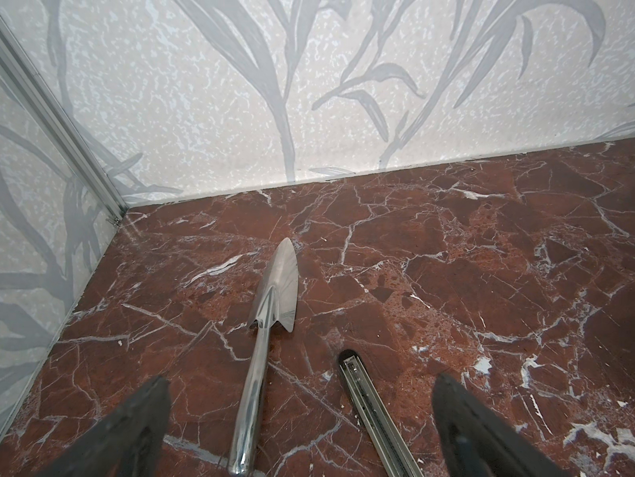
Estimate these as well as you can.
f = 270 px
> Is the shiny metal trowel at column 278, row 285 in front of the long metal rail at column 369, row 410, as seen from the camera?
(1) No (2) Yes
1
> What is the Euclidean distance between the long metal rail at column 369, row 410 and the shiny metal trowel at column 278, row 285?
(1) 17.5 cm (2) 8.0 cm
1
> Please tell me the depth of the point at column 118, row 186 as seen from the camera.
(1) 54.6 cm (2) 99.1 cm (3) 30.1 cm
1
